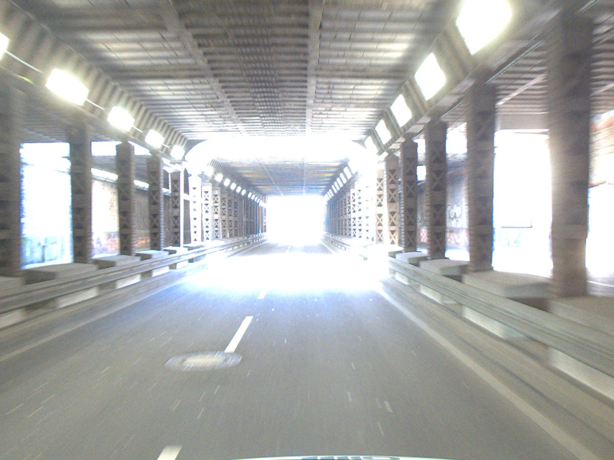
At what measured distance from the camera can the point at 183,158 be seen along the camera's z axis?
2376 centimetres

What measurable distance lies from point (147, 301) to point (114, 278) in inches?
34.3

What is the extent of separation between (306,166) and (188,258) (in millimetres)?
13655

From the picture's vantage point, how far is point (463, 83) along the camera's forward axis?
35.9 ft

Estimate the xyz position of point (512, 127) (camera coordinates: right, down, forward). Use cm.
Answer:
(565, -269, 1691)

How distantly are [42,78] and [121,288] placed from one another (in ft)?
17.0

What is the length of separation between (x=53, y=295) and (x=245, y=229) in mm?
40272

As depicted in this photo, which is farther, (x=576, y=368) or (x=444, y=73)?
(x=444, y=73)

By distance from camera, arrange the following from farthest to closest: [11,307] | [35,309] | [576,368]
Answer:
[35,309] > [11,307] > [576,368]

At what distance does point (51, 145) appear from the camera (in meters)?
23.7

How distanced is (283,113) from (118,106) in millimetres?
5207

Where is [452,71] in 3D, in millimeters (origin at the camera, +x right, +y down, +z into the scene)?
(2674, -2790, 11336)

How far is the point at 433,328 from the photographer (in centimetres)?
965

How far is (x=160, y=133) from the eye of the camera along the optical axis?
1902 centimetres

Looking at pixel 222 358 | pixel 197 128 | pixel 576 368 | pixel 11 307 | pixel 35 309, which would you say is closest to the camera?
pixel 576 368

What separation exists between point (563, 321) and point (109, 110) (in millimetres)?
11670

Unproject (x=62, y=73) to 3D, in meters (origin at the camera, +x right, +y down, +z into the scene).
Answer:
(-4.47, -2.72, 11.39)

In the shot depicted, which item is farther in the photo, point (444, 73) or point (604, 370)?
point (444, 73)

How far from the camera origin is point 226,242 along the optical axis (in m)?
36.0

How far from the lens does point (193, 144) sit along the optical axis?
23969mm

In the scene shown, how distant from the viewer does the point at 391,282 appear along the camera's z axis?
605 inches

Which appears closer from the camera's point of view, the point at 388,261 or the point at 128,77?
the point at 128,77

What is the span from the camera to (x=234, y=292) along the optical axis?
1545 centimetres
